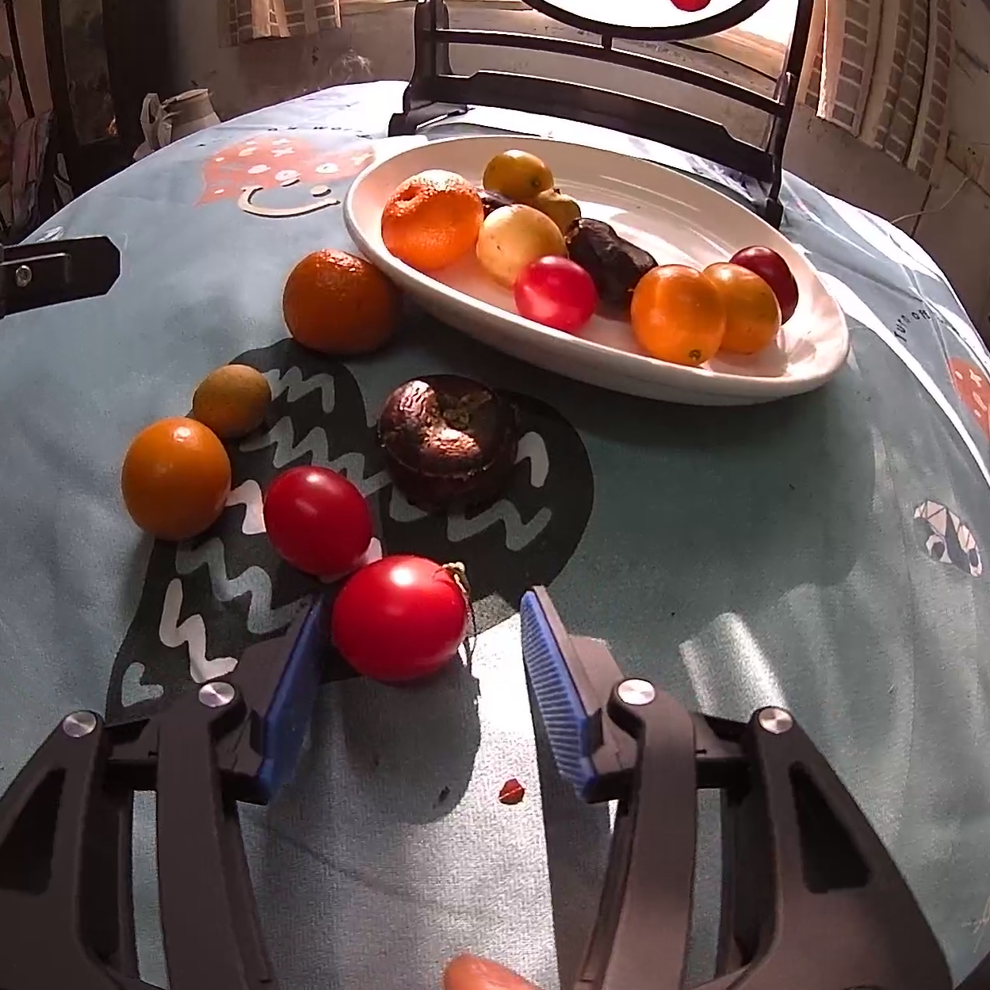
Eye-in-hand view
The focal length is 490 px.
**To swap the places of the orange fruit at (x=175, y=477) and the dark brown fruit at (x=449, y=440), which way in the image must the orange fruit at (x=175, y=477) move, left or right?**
Right.

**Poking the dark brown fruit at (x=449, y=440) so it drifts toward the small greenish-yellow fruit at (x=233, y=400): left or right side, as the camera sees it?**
Right.

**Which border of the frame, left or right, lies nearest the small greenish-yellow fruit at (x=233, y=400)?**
Left.

